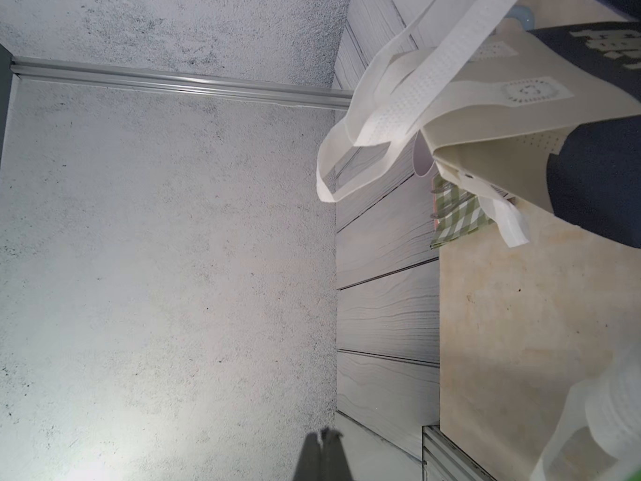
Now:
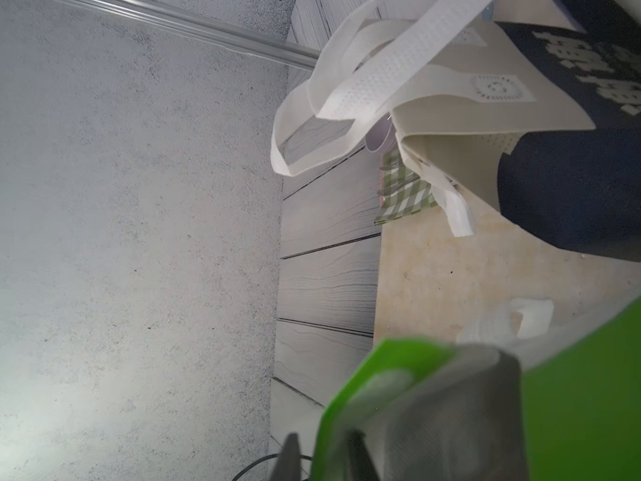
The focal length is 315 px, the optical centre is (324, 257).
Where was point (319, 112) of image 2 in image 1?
[356, 142]
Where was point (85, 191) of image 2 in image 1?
[166, 241]
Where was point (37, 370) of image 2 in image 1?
[129, 402]
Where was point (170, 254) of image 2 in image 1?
[237, 292]
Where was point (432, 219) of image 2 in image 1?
[491, 236]
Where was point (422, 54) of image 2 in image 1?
[445, 73]
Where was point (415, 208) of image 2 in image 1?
[472, 227]
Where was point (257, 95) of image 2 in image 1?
[308, 140]
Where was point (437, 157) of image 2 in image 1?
[473, 165]
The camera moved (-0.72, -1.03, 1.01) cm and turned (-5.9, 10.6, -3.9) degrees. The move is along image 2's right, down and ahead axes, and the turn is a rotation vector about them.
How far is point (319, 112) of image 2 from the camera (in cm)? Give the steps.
In image 1: (356, 142)
Lens distortion: small, but non-square pixels can throw off triangulation
Depth ≈ 17.2 cm
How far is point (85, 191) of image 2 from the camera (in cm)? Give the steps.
In image 1: (166, 241)
Lens distortion: small
Without the rotation = (166, 241) rotated by (5.9, -10.6, 3.9) degrees = (85, 190)
Parallax in y = 190 - 191 = -1 px, too small to triangulate
Depth ≈ 57.3 cm
